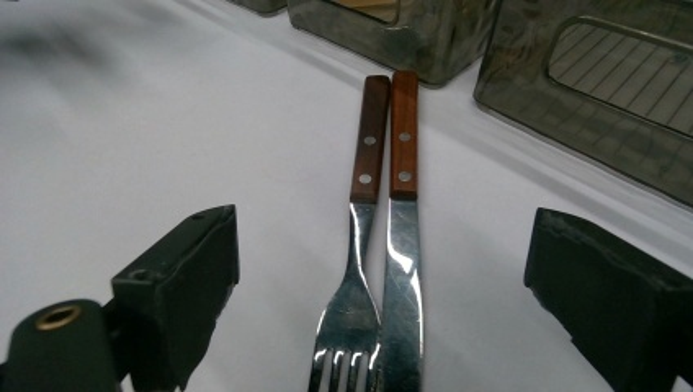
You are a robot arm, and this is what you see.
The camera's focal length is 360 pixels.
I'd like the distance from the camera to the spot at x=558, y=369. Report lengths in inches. 4.7 in, roughly.
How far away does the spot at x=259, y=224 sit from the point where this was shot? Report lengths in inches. About 6.6 in from the camera.
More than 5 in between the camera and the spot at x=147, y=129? Yes.
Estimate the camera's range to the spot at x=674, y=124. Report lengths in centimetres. About 19.0 cm.
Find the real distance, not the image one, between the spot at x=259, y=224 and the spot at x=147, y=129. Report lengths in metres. My estimate is 0.111 m.
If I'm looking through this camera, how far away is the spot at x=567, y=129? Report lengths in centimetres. Its depth is about 17.6 cm.
